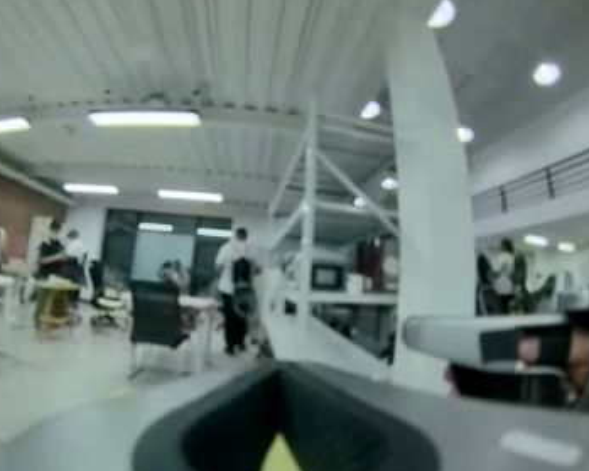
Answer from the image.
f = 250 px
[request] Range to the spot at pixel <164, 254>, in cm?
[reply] Estimated at 476.9 cm.
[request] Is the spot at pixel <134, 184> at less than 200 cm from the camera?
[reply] No
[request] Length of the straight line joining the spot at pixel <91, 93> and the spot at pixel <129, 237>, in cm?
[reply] Around 321.2 cm.
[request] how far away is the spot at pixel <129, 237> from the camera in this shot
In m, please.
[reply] Looks like 4.641 m.
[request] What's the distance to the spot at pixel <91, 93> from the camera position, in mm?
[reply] Estimated at 2145 mm.
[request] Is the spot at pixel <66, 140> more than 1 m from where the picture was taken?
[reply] Yes
